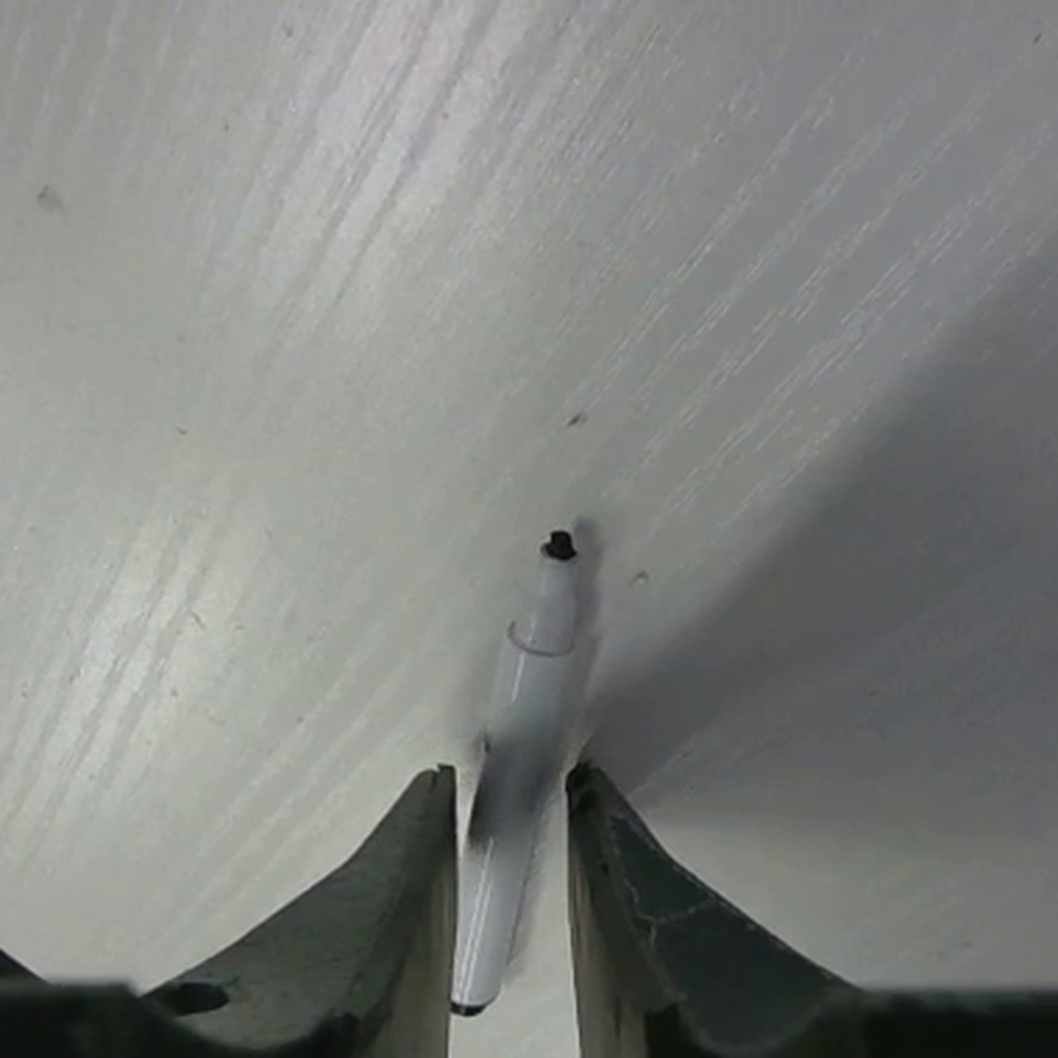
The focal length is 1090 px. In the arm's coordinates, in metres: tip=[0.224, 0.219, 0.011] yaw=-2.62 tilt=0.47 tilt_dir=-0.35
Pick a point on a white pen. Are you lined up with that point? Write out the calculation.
White pen: at (535, 683)
Where the gripper would land: (512, 783)
Gap right in the image ≈ 0.004 m
Gap up in the image ≈ 0.017 m
Image right, in the arm's axes = (cos(yaw), sin(yaw)) = (cos(-2.62), sin(-2.62)) = (-0.867, -0.498)
Image up, in the arm's axes = (-sin(yaw), cos(yaw)) = (0.498, -0.867)
Move = gap right × image right + gap up × image up = 0.004 × (-0.867, -0.498) + 0.017 × (0.498, -0.867) = (0.005, -0.017) m
Goal = tip + move = (0.224, 0.219) + (0.005, -0.017) = (0.229, 0.202) m
Length of the move = √(0.005² + (-0.017)²) = 0.018 m
Lined up (within 0.02 m)? 0.018 < 0.02, so yes
